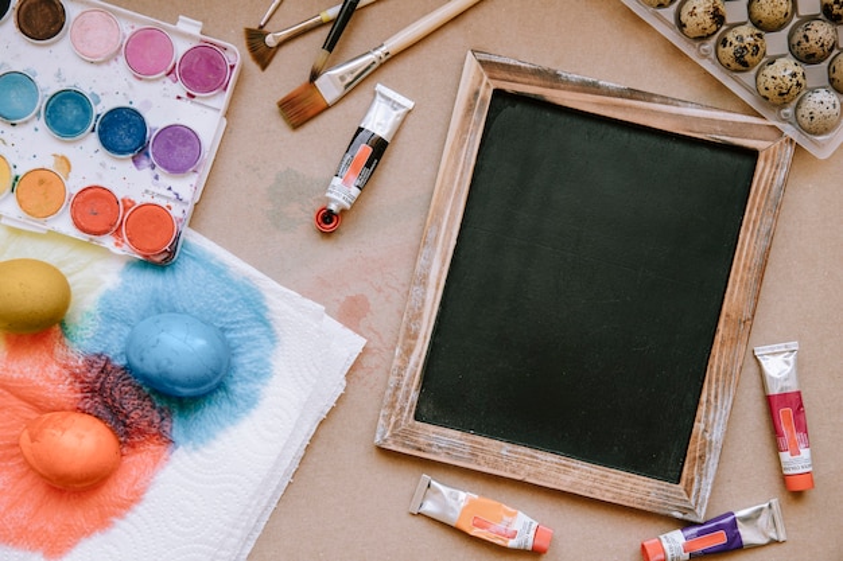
How far into the scene is the paint tube with pink label seen at column 787, row 413, counting from the camera?

approximately 689 millimeters

Distance of the wooden framed chalkboard seen at column 586, row 287 from the lens?

approximately 679 millimeters

how far away is the pink paint pan seen at column 204, row 69 from the camera in this shot

approximately 670 millimeters

Distance of the spot at column 490, row 100 from the lens?

approximately 674 millimeters

how far is the speckled egg seen at column 178, row 354 from the pink paint pan seen at column 204, row 69 in real life

approximately 157 millimeters

How far does the paint tube seen at column 362, row 155 lie from the point of view of this shot?

approximately 672 millimeters

depth from camera for the speckled egg seen at column 178, row 354

approximately 640 millimeters

Give me the depth of the spot at column 93, row 409.

approximately 667 millimeters

